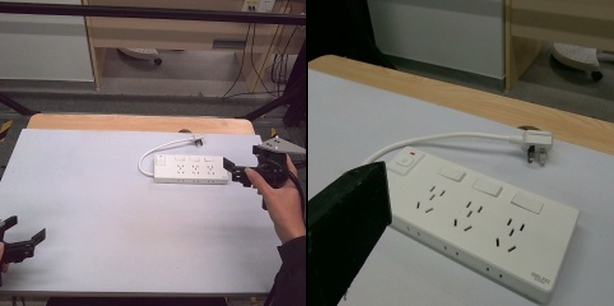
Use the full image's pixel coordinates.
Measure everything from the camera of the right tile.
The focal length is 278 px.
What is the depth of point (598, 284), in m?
0.24
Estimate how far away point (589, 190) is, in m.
0.31
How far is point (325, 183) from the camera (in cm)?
33.1
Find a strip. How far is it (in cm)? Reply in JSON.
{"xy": [478, 226], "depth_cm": 25.5}
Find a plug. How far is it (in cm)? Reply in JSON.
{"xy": [535, 141], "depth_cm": 33.0}
